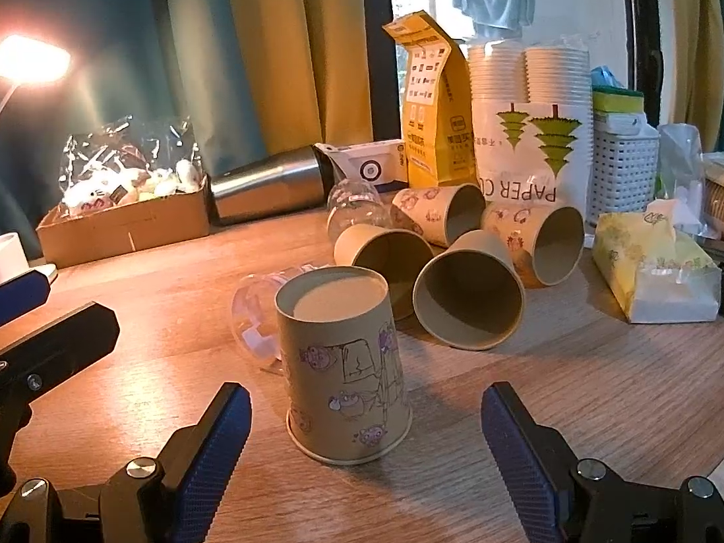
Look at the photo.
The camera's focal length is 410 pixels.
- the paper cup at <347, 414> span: 0.104 meters
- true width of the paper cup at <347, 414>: 0.054 meters
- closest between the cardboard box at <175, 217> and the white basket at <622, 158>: the white basket
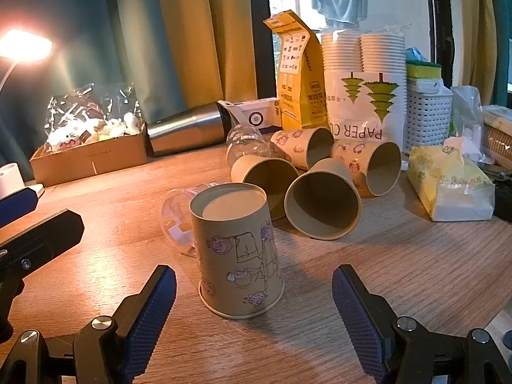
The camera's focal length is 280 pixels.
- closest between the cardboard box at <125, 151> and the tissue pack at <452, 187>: the tissue pack
